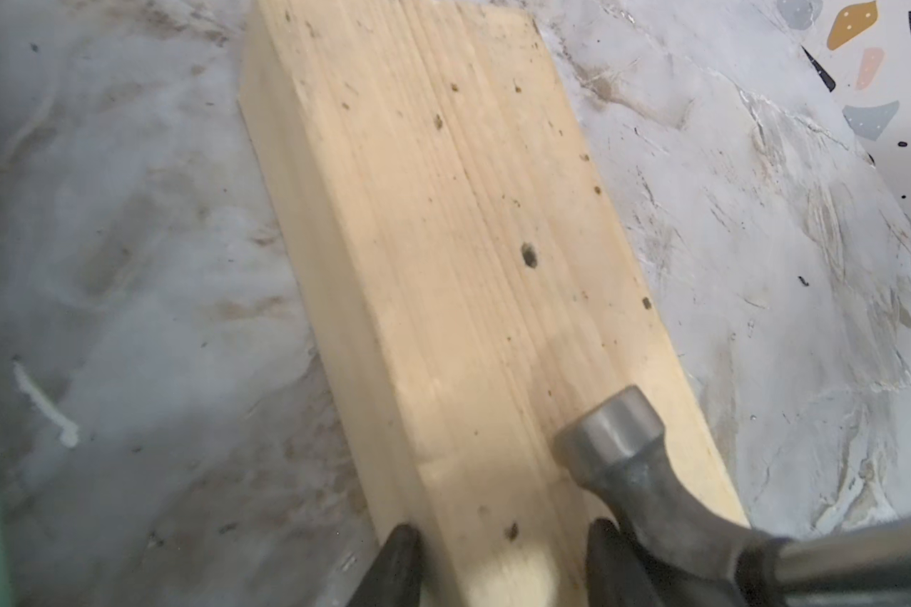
[INFO] gripper approach distance the block at column 455, row 239: 4 cm
[INFO] the block at column 455, row 239 alignment move from the gripper axis: 1 cm left, 5 cm up
